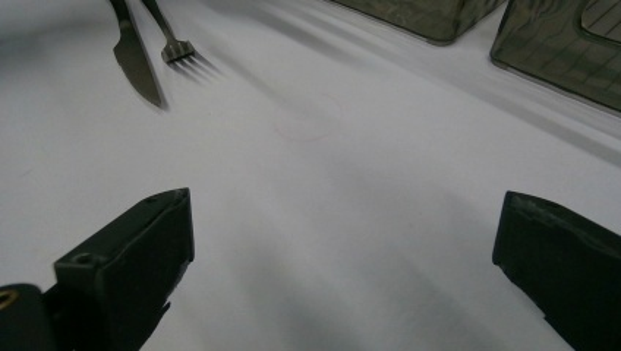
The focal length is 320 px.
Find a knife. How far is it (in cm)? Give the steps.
Pixel: (132, 60)
Opposite edges: (117, 60), (144, 49)
Span in the image = √((144 - 117)² + (60 - 49)²) = 29 px
Actual span ≈ 2.2 cm
Distance = focal length × actual span / span in the image = 320 × 2.2 / 29 = 24.3 cm
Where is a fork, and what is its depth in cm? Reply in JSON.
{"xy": [177, 50], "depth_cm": 23.5}
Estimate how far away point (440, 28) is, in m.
0.195
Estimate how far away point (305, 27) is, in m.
0.237
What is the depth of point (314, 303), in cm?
11.9
